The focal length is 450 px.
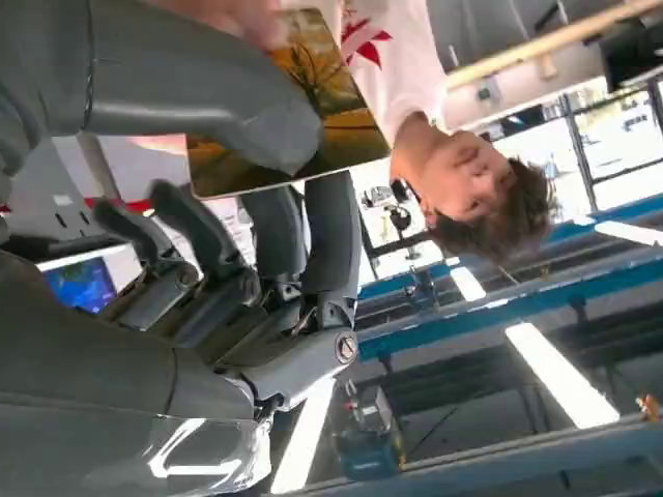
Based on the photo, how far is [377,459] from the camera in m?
2.16

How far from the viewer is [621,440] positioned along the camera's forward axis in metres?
2.13

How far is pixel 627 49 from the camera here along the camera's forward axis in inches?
103.42

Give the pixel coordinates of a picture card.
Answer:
(347, 104)

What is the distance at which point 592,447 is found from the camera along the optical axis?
215.3 cm

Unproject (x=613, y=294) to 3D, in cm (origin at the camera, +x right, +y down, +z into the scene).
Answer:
(276.1, 45.3, 445.5)

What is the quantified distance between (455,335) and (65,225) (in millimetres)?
4049

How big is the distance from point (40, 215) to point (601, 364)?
3.67m

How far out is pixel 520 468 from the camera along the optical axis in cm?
220.7

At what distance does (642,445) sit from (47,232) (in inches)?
102.65

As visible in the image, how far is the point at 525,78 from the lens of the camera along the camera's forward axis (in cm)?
276.6

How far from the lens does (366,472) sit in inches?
85.76

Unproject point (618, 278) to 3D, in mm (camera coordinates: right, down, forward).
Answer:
(2775, 287, 4398)

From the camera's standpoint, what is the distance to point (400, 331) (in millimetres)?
4628
